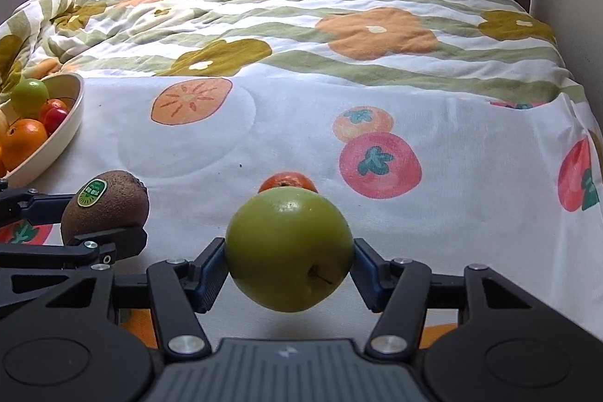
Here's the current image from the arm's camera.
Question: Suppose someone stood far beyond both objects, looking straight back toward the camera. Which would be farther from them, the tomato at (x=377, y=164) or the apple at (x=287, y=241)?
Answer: the apple

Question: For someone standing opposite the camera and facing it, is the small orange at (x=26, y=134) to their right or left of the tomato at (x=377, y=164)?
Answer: right

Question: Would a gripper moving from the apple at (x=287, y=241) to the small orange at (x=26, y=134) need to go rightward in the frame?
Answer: no

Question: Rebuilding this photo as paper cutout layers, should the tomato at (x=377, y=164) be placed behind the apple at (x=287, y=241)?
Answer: yes

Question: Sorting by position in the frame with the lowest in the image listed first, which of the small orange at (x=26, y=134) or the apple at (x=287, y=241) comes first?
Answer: the apple

